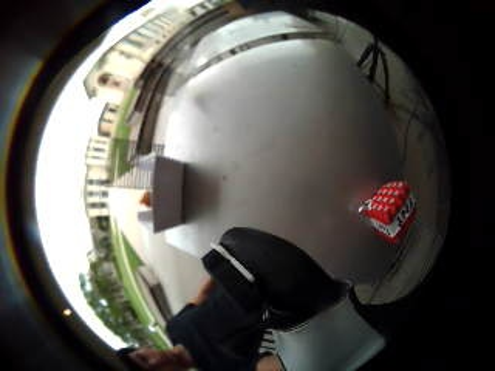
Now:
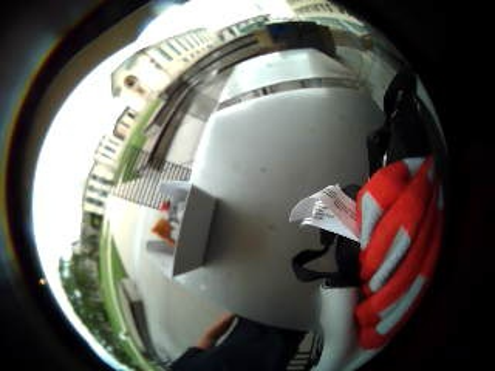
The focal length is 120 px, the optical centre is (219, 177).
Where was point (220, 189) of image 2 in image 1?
[187, 154]
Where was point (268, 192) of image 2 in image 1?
[220, 148]
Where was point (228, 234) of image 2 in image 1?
[195, 192]
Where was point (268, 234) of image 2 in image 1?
[223, 185]
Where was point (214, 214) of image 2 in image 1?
[184, 177]
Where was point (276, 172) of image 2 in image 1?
[226, 128]
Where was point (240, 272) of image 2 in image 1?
[208, 224]
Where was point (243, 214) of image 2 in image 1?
[204, 171]
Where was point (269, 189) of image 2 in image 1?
[221, 145]
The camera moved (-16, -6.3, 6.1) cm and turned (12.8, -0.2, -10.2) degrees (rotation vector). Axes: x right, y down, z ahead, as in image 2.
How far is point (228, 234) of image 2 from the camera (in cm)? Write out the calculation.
Same point in image 1: (195, 192)
Lens distortion: small
With the camera's turn undone = (195, 192) rotated by (-12.8, 0.2, 10.2) degrees = (189, 216)
Parallax in x = 189 − 228 = -39 px
Pixels from centre = 189 − 219 = -30 px
Depth = (focal length × move right − pixels from centre × move ahead) ÷ parallax = (120 × (-16) − (-30) × 6.1) ÷ (-39) = (-1920 − (-183)) ÷ (-39) = -1737 ÷ (-39) = 44.5 cm
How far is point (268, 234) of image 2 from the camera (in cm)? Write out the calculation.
Same point in image 1: (223, 185)
Lens distortion: too large to triangulate
Depth by eye ≈ 35.9 cm
